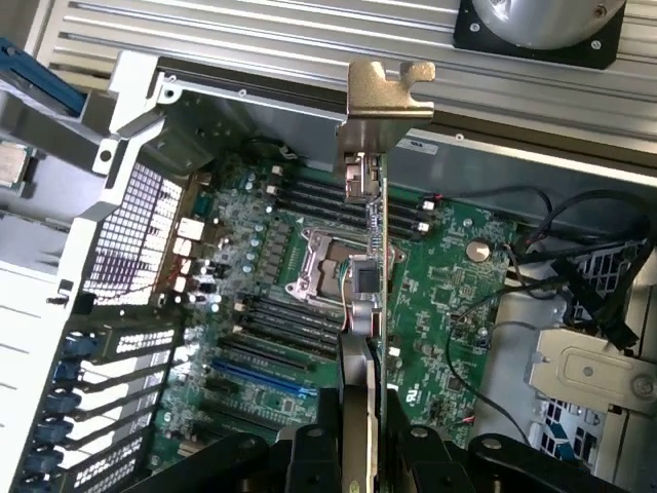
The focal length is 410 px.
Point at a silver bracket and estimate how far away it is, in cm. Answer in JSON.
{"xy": [578, 369], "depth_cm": 27.5}
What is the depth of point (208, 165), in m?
0.393
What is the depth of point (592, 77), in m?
0.404
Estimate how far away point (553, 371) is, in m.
0.277
